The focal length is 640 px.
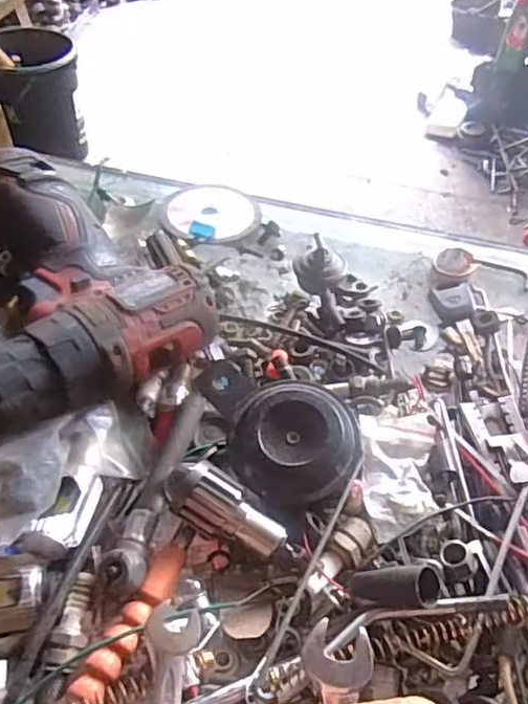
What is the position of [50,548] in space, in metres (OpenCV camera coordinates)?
(-0.101, 0.094, 0.302)

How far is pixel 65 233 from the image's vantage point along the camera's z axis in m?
0.39

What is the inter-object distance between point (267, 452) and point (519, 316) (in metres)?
0.22

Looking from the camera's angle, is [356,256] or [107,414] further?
[356,256]

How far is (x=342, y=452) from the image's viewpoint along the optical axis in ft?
1.05

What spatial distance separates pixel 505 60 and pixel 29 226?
2405 mm

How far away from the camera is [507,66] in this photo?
2389 millimetres

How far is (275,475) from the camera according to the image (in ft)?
1.05

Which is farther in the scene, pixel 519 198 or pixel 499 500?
pixel 519 198

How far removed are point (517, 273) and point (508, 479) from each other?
0.19 meters

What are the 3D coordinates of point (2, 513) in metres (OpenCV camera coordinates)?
(-0.121, 0.075, 0.296)

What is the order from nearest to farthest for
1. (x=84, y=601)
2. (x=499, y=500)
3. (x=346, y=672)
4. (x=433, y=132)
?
(x=346, y=672) → (x=84, y=601) → (x=499, y=500) → (x=433, y=132)

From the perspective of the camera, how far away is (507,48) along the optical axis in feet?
7.64

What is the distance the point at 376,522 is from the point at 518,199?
7.163 feet

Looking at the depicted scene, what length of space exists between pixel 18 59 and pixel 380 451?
2320 millimetres

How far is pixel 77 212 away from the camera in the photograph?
1.321 feet

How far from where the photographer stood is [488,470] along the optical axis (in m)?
0.34

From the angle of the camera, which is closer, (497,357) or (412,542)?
(412,542)

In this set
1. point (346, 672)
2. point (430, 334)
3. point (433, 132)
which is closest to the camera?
point (346, 672)

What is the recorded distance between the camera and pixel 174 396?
1.222 ft

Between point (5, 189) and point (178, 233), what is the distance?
120 millimetres

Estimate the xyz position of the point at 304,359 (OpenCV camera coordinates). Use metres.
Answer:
(0.026, 0.005, 0.402)

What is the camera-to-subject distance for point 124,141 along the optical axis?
238.6 cm
